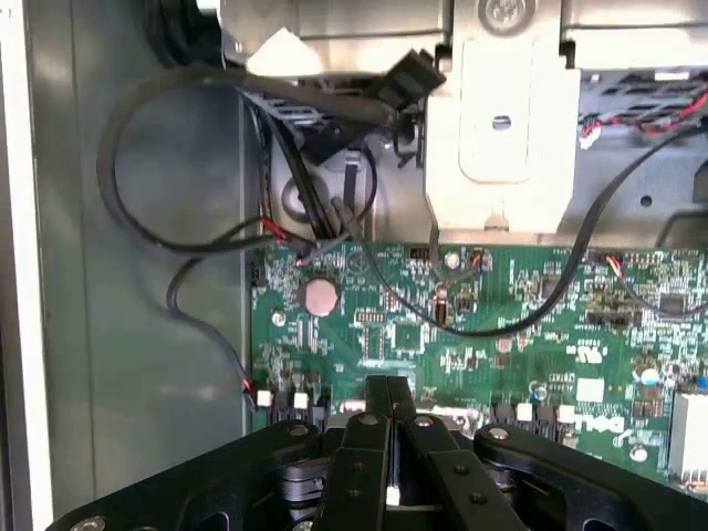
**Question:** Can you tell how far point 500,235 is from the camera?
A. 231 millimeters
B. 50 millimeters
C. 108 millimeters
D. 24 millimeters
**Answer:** A. 231 millimeters

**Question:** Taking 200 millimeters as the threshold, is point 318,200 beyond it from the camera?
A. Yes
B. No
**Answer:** A. Yes

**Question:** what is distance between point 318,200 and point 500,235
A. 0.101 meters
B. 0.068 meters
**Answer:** A. 0.101 meters

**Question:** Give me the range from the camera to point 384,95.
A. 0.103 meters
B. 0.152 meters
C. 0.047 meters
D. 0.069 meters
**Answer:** B. 0.152 meters

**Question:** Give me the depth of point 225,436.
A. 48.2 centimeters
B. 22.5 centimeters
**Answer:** B. 22.5 centimeters

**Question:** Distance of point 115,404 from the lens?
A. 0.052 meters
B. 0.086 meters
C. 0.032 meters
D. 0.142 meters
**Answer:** D. 0.142 meters

